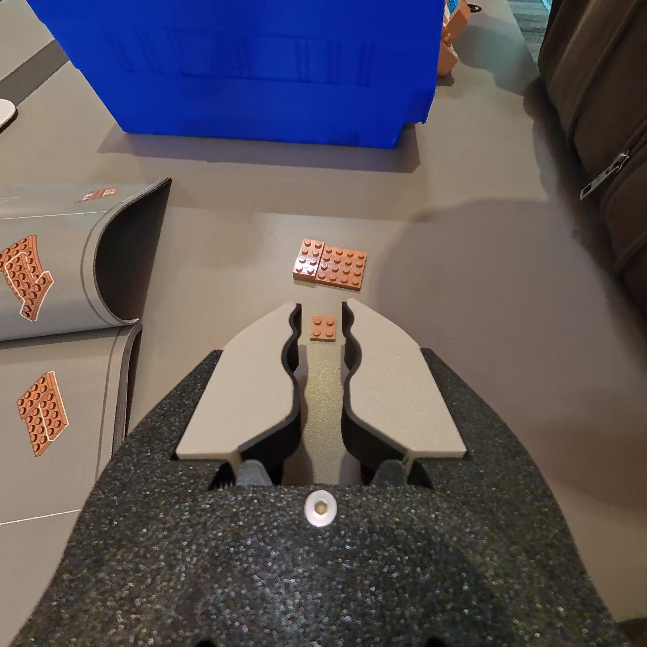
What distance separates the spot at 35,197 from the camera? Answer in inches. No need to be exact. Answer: around 8 inches
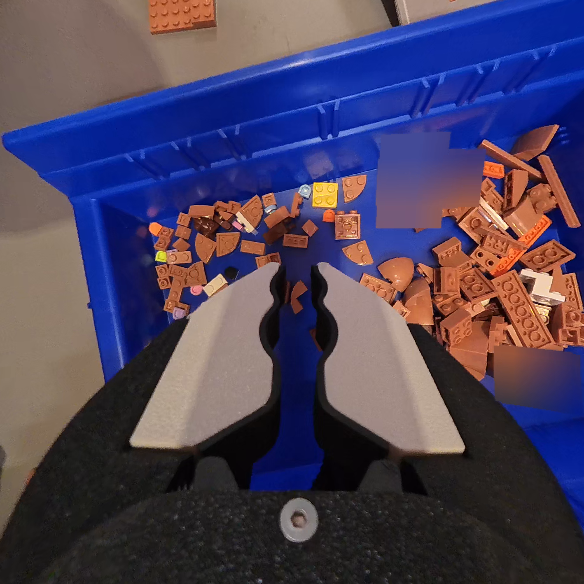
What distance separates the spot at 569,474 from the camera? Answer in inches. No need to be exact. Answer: around 6 inches
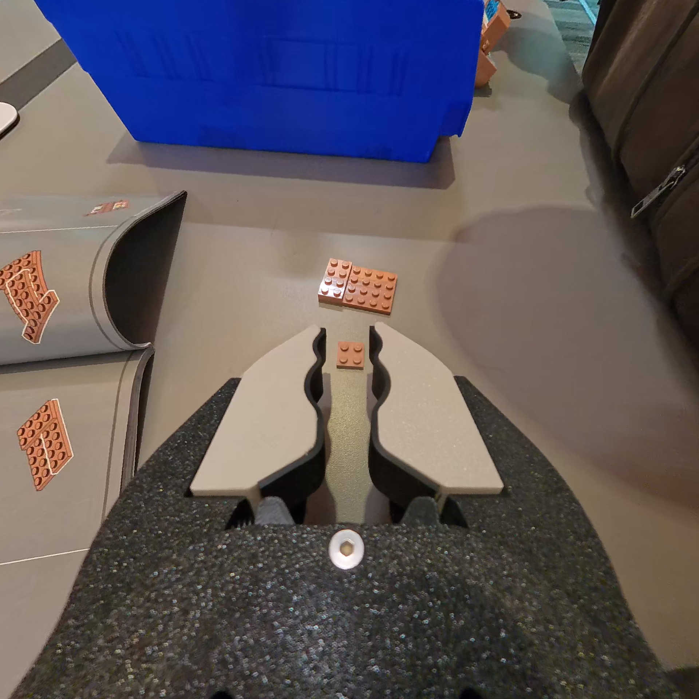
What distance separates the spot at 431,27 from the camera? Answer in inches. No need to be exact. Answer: around 7 inches
